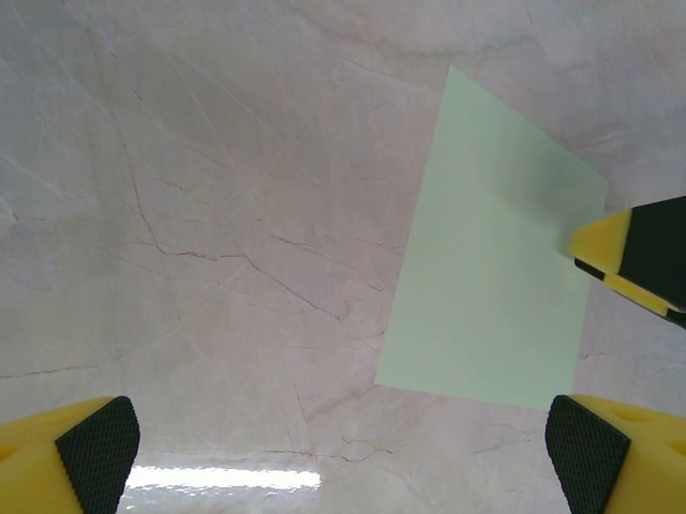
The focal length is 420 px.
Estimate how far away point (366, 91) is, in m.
0.217
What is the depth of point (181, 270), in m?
0.173
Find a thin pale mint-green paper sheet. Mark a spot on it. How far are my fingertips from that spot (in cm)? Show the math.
Where the fingertips would meet: pixel (340, 417), depth ~ 9.3 cm
Thin pale mint-green paper sheet: pixel (487, 323), depth ~ 27.0 cm
Ahead = object depth - fingertip depth = 27.0 - 9.3 = 17.7 cm
Right of the fingertips ~ 9.6 cm
Down from the fingertips ~ 0.7 cm
Total distance = sqrt(ahead**2 + right**2 + down**2) = sqrt(17.7**2 + 9.6**2 + 0.7**2) = 20.1 cm
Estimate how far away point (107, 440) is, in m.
0.083
